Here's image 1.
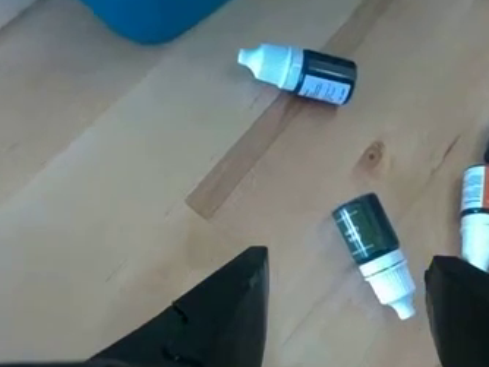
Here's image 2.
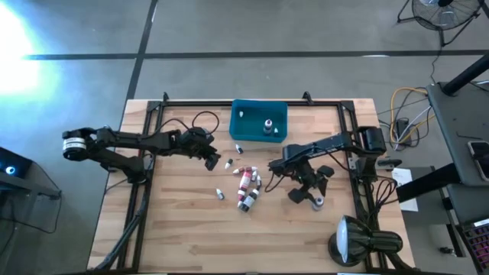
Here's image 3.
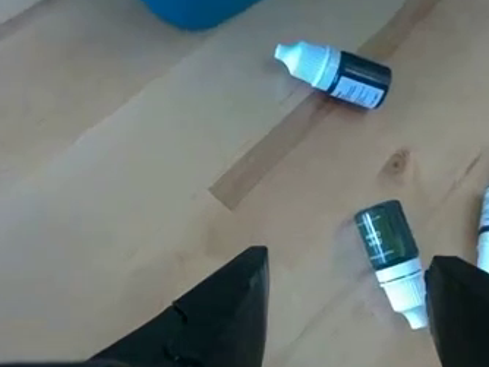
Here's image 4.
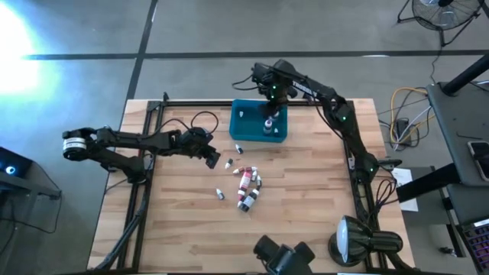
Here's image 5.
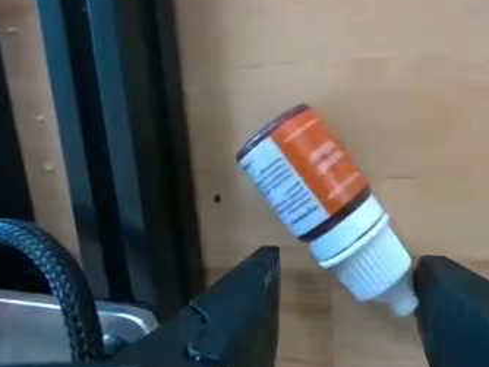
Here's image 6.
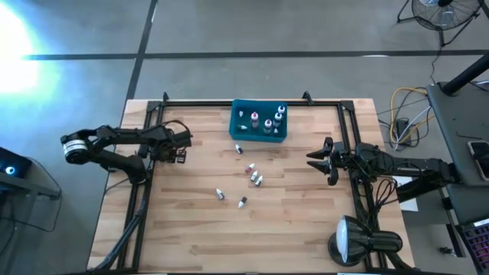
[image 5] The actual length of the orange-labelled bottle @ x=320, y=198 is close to two inches.
